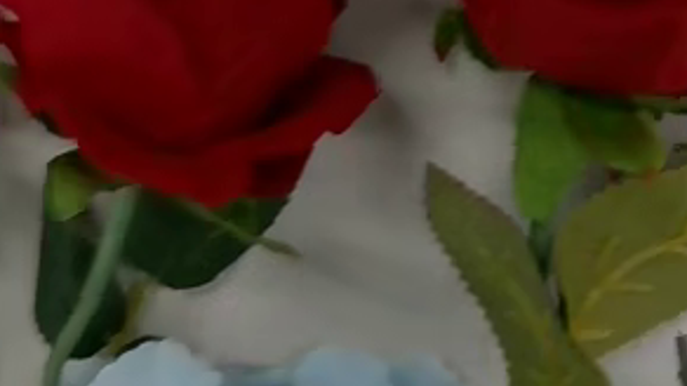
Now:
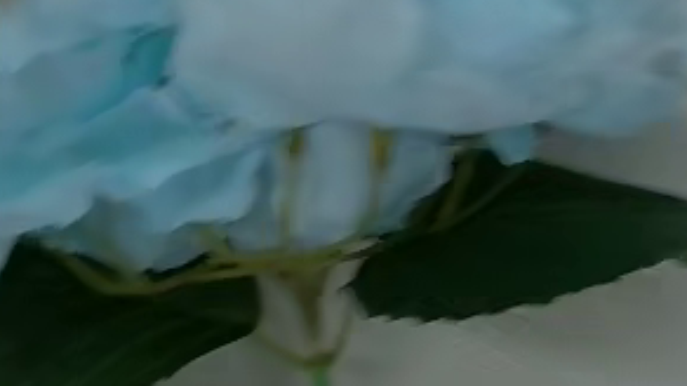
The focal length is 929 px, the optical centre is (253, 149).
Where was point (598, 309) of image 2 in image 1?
out of view
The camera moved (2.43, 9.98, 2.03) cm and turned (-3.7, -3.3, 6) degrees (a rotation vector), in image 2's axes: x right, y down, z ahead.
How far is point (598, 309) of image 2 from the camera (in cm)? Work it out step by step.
In image 1: out of view, so can't triangulate
Depth ≈ 21.7 cm
